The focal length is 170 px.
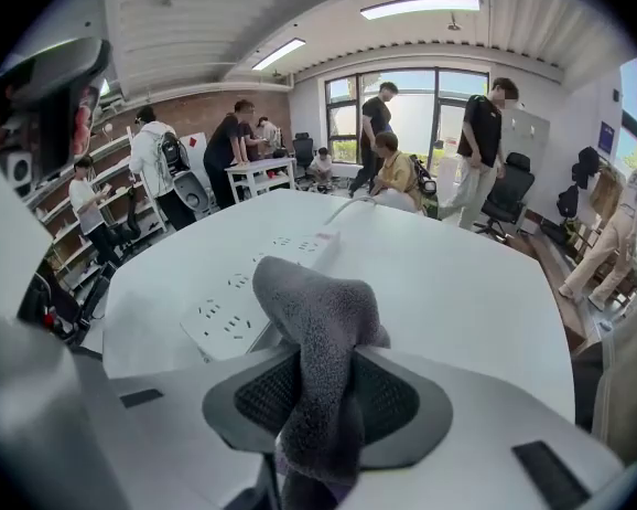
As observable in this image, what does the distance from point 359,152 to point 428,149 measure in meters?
1.537

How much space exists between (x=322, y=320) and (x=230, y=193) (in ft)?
8.172

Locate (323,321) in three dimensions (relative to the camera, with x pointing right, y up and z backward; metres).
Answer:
(0.002, -0.032, -0.075)

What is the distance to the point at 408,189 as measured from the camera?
1461 millimetres

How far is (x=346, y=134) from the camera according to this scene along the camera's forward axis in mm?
3503

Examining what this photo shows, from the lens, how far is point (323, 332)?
0.074 metres

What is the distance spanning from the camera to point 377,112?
66.90 inches

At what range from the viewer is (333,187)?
10.837ft

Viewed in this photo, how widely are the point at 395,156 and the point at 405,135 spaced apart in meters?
2.216

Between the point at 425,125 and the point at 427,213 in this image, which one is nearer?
the point at 427,213

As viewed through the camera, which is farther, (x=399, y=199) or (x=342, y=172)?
(x=342, y=172)

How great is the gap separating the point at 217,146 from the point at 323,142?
289.0cm

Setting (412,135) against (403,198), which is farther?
(412,135)

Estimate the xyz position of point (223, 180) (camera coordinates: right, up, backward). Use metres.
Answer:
(-1.248, 0.980, -1.948)

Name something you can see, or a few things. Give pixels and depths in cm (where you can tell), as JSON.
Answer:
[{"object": "strip", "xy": [241, 306]}, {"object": "cloth", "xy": [312, 317], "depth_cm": 7.6}]

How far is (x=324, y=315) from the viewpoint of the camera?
2.98 inches

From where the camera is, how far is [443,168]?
2.088m

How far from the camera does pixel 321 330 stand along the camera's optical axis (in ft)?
0.245
